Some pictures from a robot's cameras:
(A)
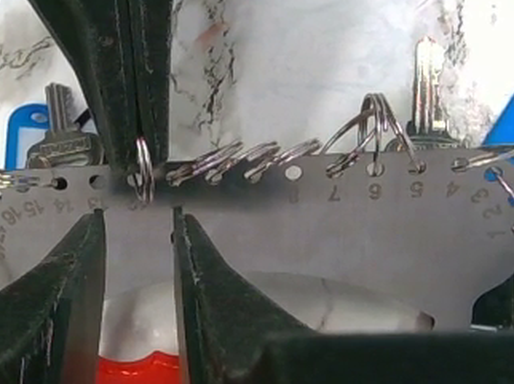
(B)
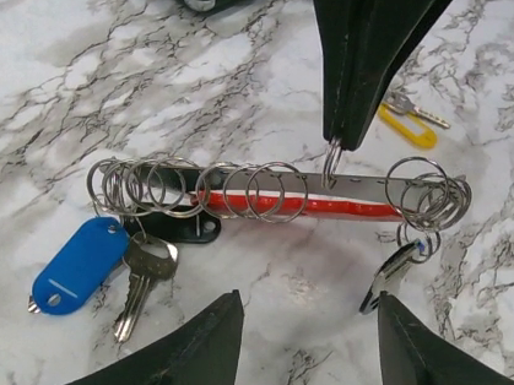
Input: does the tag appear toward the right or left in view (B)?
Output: Right
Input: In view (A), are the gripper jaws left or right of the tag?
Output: Right
